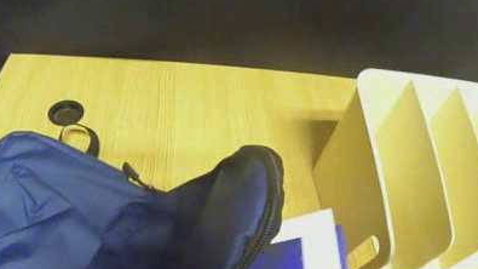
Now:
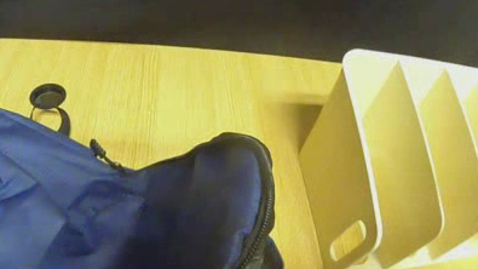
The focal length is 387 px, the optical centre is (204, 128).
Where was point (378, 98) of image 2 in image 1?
[390, 116]
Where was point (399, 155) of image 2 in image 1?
[411, 171]
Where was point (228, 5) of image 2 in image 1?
[244, 22]
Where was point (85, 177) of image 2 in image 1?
[118, 199]
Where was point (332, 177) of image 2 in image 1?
[347, 193]
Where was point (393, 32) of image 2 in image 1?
[406, 47]
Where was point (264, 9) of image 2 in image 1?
[279, 26]
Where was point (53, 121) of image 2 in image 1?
[82, 143]
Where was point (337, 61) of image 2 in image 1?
[351, 78]
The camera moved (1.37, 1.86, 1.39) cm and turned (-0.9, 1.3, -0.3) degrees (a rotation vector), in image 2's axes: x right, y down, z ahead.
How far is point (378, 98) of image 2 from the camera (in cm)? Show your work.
Match in image 1: (390, 116)
Lens distortion: too large to triangulate
Depth by eye: about 49.5 cm
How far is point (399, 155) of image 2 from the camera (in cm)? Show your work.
Match in image 1: (411, 171)
Lens distortion: too large to triangulate
Depth by eye: about 43.8 cm
